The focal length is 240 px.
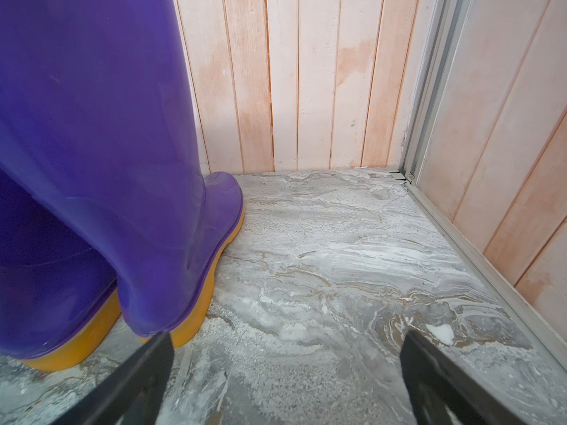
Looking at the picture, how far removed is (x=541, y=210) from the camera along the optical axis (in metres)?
0.26

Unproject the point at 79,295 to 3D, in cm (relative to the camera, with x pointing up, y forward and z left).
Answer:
(-6.5, 20.4, 17.0)

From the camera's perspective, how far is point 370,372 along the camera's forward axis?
7.32 inches

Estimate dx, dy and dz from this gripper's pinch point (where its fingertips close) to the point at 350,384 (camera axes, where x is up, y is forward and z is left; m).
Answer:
(-0.073, 0.085, -0.048)

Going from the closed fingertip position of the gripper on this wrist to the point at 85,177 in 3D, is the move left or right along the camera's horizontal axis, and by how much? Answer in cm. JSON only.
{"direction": "left", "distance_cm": 10.4}

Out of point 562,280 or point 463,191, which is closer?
point 562,280

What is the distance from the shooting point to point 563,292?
0.24 m

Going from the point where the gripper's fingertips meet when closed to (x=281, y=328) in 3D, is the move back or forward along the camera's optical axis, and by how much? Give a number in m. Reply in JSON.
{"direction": "forward", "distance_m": 0.121}

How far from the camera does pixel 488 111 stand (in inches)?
12.41

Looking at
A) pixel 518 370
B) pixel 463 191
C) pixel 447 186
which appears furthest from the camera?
pixel 447 186

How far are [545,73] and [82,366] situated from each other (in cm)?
51.8

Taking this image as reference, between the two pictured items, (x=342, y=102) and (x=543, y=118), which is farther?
(x=342, y=102)

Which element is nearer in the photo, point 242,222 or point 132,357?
point 132,357

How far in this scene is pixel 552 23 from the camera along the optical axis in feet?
0.78

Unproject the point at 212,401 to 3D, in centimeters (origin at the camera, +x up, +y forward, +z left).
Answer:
(-13.0, 17.8, 5.2)

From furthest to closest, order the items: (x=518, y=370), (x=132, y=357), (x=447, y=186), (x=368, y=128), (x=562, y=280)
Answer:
(x=368, y=128) > (x=447, y=186) > (x=562, y=280) > (x=518, y=370) > (x=132, y=357)

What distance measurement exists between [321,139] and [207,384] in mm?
407

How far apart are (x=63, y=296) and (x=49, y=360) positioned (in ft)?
0.15

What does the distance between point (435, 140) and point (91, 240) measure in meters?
0.50

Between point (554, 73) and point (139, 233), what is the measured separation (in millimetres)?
412

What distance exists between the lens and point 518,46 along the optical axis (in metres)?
0.27

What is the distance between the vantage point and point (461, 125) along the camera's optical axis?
0.36m

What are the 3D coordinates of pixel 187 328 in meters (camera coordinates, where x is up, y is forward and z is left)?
(-0.092, 0.206, 0.081)

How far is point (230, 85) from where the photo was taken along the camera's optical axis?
0.43 m

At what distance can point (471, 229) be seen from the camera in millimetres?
352

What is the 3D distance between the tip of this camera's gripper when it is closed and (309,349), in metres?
0.12

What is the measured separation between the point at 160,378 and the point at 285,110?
0.43m
